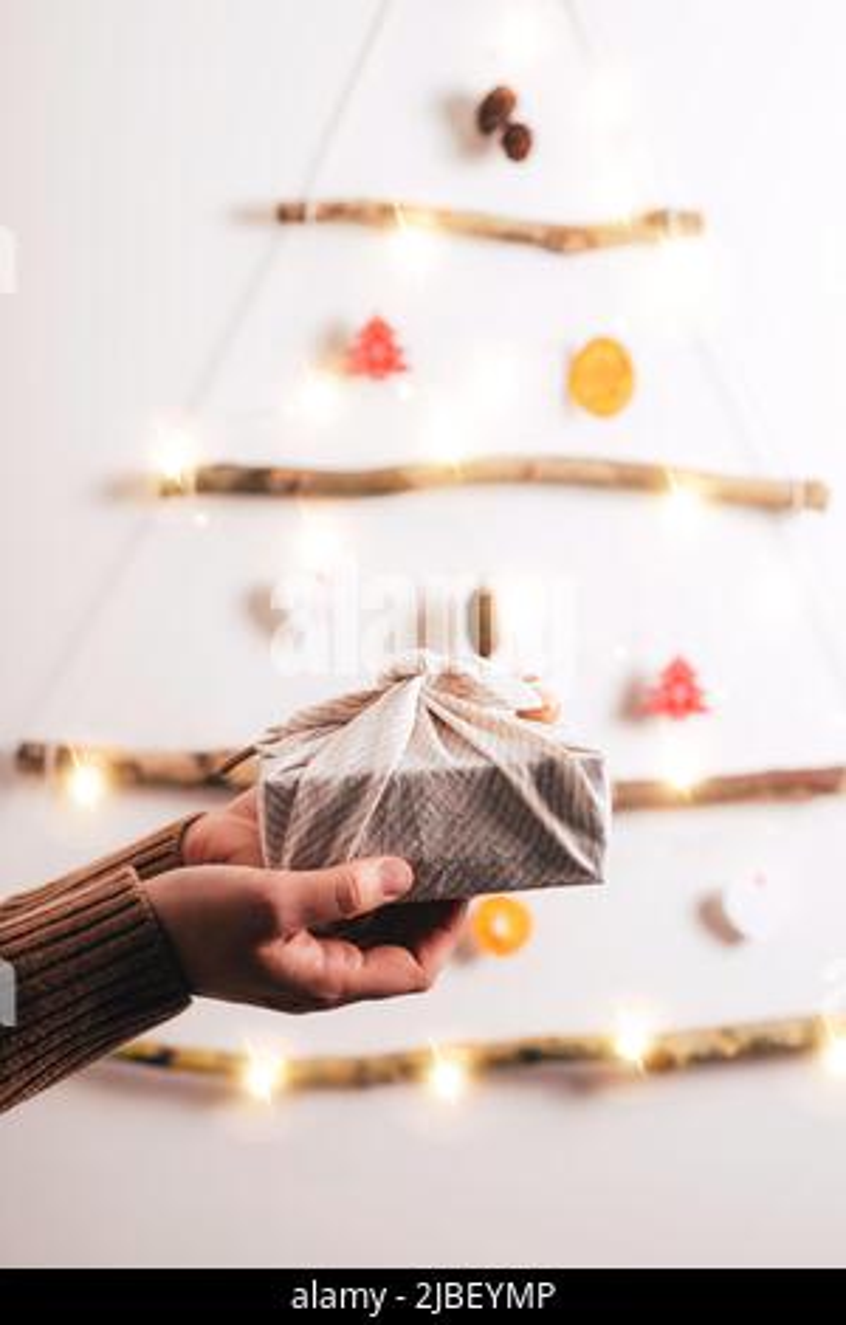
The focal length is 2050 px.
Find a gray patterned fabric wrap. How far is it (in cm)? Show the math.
Location: (435, 785)
Edges: (263, 762), (607, 804)
Size in the image = sqrt((607 - 263)**2 + (804 - 762)**2) = 347 px
Real size ~ 19.4 cm
Distance = focal length * real size / size in the image = 2050 * 19.4 / 347 = 114.6 cm
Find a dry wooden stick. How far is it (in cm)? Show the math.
Location: (503, 1052)
Edges: (119, 1058), (824, 1041)
Size in the image = sqrt((824 - 119)**2 + (1058 - 1041)**2) = 705 px
Real size ~ 61.4 cm
Distance = focal length * real size / size in the image = 2050 * 61.4 / 705 = 178.5 cm
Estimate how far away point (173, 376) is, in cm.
177.8
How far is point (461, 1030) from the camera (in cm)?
179.0
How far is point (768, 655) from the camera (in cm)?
185.4
